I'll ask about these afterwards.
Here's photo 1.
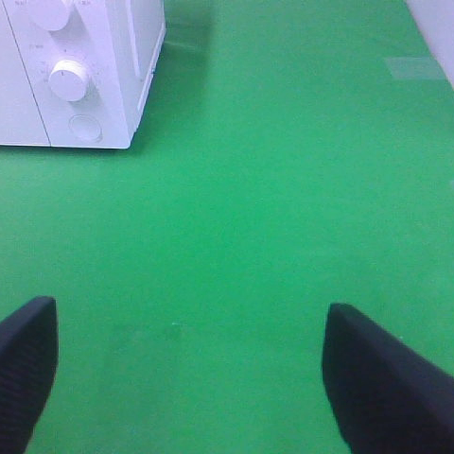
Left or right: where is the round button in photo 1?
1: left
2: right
1

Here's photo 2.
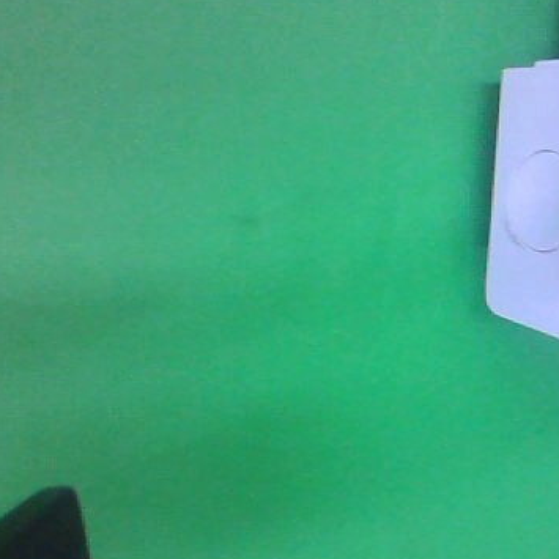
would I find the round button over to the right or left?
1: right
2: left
1

